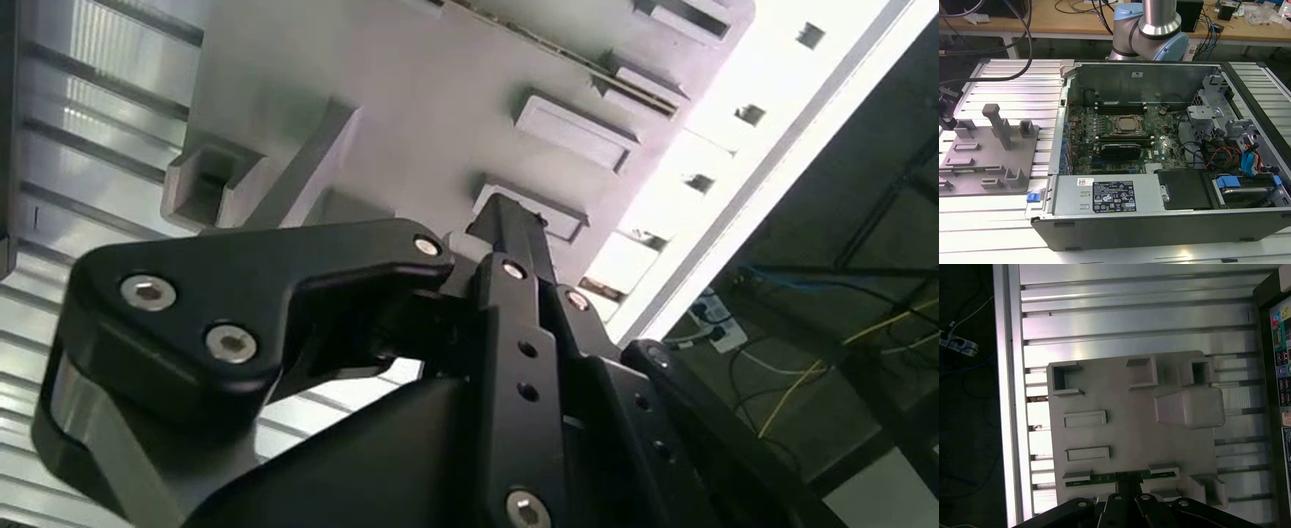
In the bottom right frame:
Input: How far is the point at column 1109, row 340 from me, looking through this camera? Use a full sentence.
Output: Relative to the camera, the point at column 1109, row 340 sits at a depth of 0.304 meters.
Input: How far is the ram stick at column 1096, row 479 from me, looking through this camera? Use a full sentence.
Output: Relative to the camera, the ram stick at column 1096, row 479 sits at a depth of 0.278 meters.
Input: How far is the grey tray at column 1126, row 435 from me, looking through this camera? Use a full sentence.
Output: Relative to the camera, the grey tray at column 1126, row 435 sits at a depth of 0.292 meters.
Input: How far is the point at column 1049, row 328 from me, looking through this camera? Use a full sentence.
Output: Relative to the camera, the point at column 1049, row 328 sits at a depth of 0.305 meters.
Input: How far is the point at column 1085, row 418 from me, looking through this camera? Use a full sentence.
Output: Relative to the camera, the point at column 1085, row 418 sits at a depth of 0.283 meters.
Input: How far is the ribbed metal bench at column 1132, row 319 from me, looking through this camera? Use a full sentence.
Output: Relative to the camera, the ribbed metal bench at column 1132, row 319 sits at a depth of 0.306 meters.
